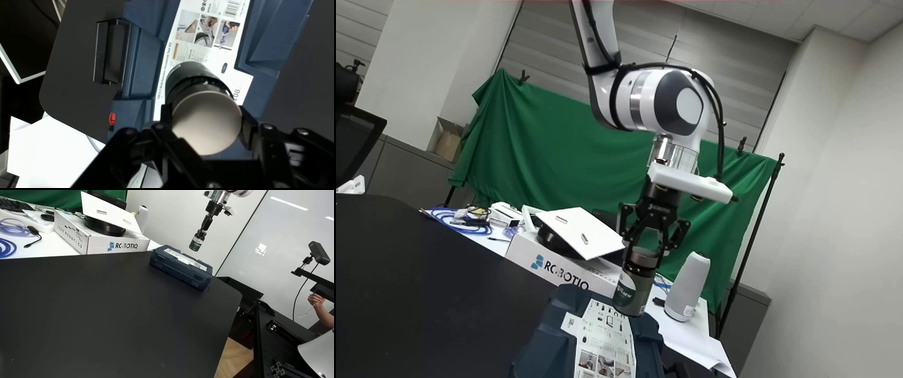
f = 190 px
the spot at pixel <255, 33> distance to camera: 29 cm
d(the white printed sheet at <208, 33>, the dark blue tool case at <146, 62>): 11 cm
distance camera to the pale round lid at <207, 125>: 15 cm
